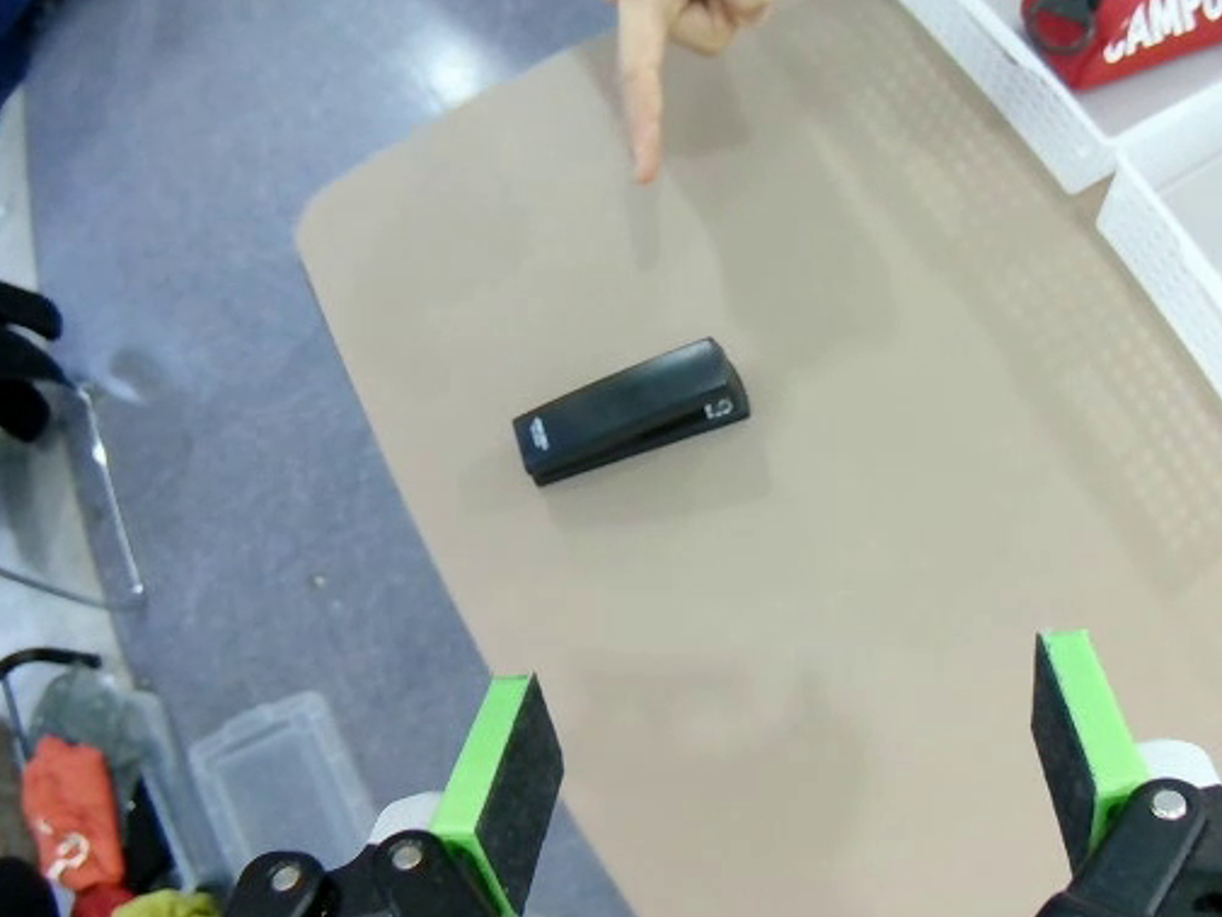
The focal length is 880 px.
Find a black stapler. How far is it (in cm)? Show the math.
Position in the image: (681, 395)
Opposite edges: (519, 447), (737, 374)
Span in the image = sqrt((737 - 519)^2 + (447 - 374)^2) = 230 px
Actual span: about 11.4 cm
Depth = focal length * actual span / span in the image = 880 * 11.4 / 230 = 43.6 cm
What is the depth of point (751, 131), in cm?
51.7
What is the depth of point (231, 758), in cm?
128.4
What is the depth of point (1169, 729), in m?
0.41
